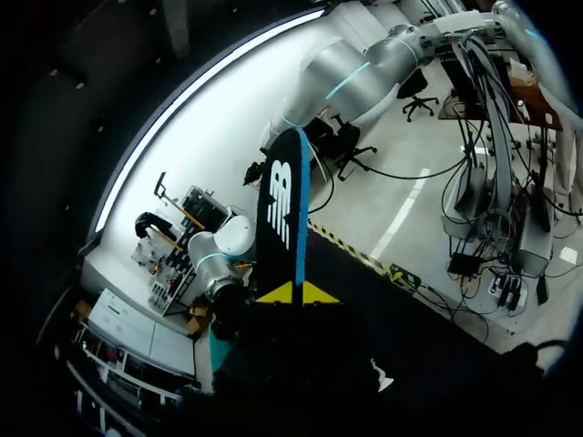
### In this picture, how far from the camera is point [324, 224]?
2.19 meters.

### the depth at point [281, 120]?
0.45 meters.

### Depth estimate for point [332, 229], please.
2.04 meters.

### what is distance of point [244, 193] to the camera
3.01 meters.

